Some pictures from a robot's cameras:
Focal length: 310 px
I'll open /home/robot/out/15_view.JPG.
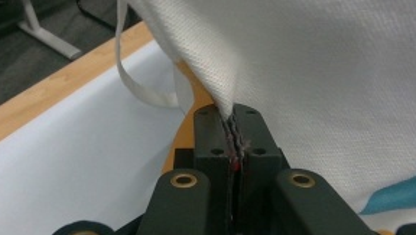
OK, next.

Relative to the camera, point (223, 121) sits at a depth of 10.6 cm.
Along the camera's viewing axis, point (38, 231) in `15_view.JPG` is 26.1 cm out.
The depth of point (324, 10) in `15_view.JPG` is 9.9 cm.
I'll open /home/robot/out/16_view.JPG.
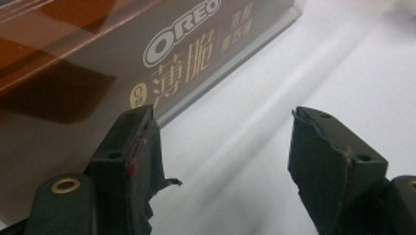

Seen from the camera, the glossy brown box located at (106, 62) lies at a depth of 9.0 cm.
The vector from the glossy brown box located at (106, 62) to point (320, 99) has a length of 11.2 cm.
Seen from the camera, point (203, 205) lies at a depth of 12.0 cm.
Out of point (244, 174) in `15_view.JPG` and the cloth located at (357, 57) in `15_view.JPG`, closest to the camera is point (244, 174) in `15_view.JPG`.
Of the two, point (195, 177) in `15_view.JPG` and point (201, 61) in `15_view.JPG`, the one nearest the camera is point (195, 177) in `15_view.JPG`.
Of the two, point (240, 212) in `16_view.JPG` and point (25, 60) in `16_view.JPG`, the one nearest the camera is point (25, 60) in `16_view.JPG`.
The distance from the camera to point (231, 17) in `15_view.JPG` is 10.6 cm.
